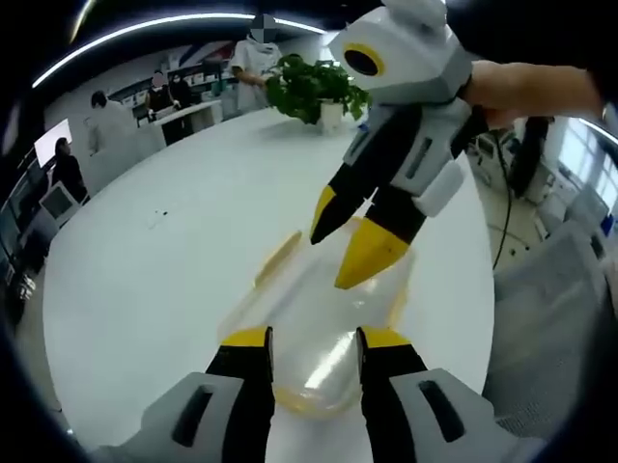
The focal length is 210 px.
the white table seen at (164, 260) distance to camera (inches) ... 9.9
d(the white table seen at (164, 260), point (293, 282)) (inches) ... 8.2
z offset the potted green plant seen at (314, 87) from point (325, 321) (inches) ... 11.8
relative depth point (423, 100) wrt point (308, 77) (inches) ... -15.6
